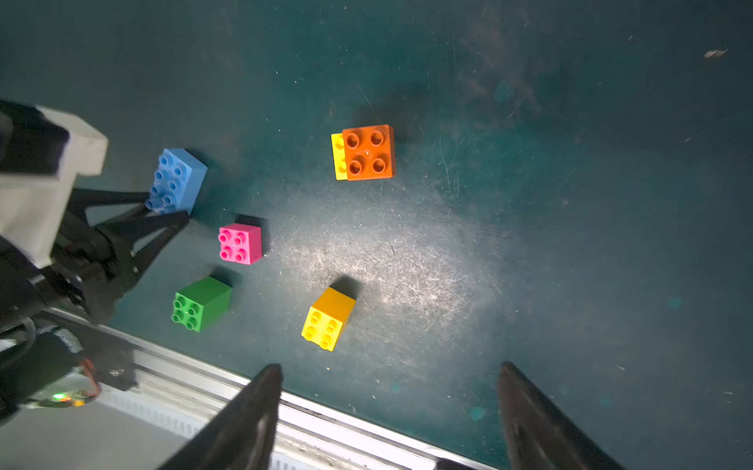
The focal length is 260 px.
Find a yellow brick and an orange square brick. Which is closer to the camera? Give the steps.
Yellow brick: at (330, 310), depth ≈ 24.2 cm
Orange square brick: at (370, 142), depth ≈ 17.3 cm
Comparison: 17.3 < 24.2
Closer to the camera: orange square brick
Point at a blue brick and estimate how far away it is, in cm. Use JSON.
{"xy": [181, 172], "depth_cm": 25.4}
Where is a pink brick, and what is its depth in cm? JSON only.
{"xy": [239, 237], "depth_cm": 25.3}
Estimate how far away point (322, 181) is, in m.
0.249
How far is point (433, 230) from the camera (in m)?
0.236
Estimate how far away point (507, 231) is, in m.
0.223
